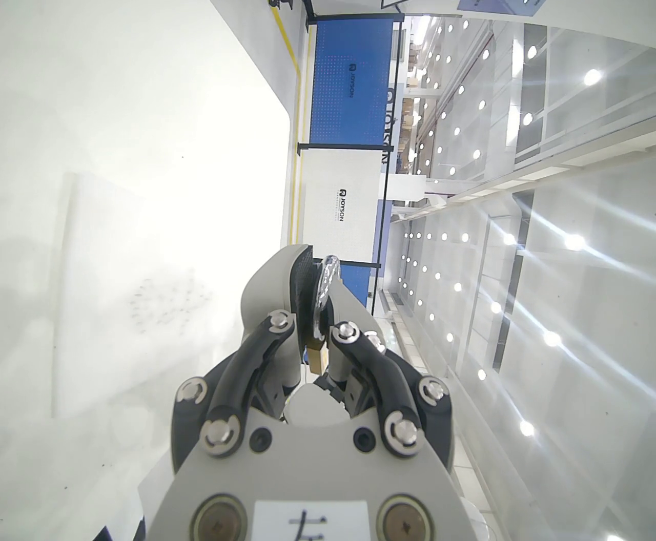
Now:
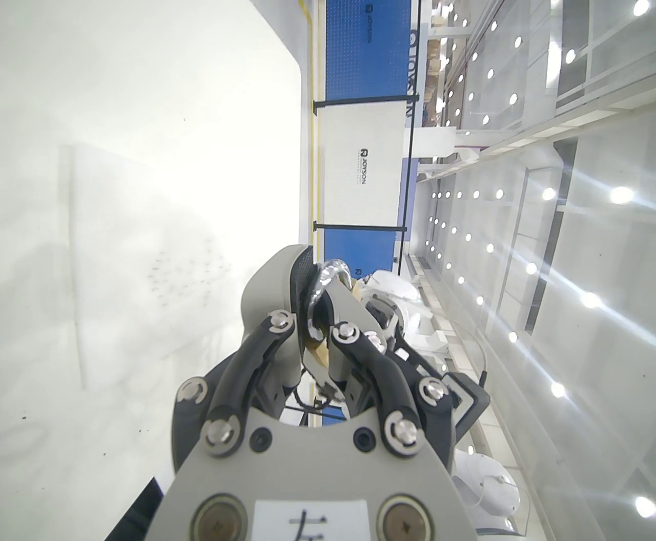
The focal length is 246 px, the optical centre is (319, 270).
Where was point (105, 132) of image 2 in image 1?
[110, 165]
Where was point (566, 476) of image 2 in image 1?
[538, 517]
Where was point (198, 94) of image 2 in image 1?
[197, 135]
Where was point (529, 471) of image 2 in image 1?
[502, 514]
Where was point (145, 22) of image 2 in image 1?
[157, 70]
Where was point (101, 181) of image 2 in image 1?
[100, 209]
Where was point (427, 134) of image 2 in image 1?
[400, 180]
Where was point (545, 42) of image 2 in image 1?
[505, 106]
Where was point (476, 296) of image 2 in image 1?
[446, 333]
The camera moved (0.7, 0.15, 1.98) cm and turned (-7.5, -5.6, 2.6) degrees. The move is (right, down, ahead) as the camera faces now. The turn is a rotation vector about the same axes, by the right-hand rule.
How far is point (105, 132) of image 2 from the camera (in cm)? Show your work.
Same point in image 1: (110, 165)
Lens distortion: too large to triangulate
Estimated depth ≈ 18.6 cm
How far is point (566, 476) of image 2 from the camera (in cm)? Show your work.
Same point in image 1: (538, 517)
Lens distortion: too large to triangulate
Estimated depth ≈ 459.8 cm
